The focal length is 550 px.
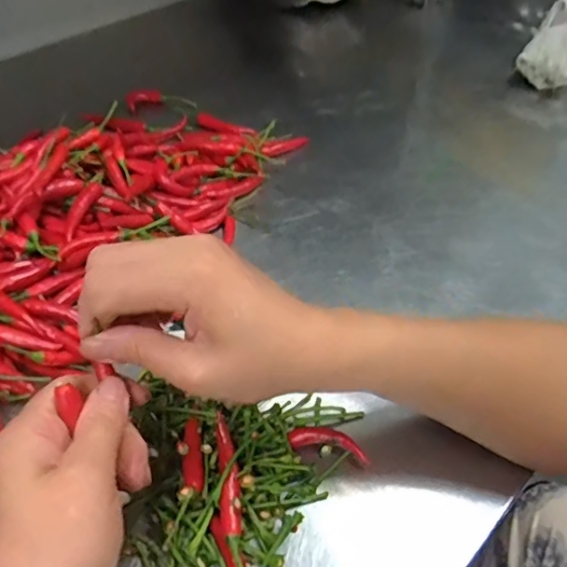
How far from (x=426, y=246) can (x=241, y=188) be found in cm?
18.0

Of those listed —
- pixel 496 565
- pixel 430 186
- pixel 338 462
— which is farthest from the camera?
pixel 496 565

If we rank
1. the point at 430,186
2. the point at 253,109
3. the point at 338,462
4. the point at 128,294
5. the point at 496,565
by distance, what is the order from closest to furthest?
the point at 128,294
the point at 338,462
the point at 430,186
the point at 496,565
the point at 253,109

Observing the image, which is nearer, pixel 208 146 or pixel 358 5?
pixel 208 146

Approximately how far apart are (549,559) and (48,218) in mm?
593

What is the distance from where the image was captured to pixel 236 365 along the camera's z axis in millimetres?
255

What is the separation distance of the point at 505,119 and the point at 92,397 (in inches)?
23.74

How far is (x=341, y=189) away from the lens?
55.1 centimetres

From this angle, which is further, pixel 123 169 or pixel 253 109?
pixel 253 109

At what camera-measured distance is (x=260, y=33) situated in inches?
36.57

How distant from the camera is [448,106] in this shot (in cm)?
68.6

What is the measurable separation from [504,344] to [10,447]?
250mm

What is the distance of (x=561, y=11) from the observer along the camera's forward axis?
2.431 ft

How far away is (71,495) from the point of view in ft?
0.69

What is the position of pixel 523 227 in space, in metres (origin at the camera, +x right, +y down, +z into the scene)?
(0.219, -0.049, 0.510)

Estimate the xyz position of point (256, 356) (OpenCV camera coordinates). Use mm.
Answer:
(-12, 35, 255)

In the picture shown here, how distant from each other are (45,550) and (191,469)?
0.11 m

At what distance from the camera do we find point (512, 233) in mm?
502

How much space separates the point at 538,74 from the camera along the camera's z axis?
699 mm

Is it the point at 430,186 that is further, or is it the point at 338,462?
the point at 430,186

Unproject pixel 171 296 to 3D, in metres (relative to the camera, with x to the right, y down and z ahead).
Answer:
(-0.050, 0.006, 0.247)

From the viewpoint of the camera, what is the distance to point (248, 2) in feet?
3.05

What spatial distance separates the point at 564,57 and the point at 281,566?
2.190 ft
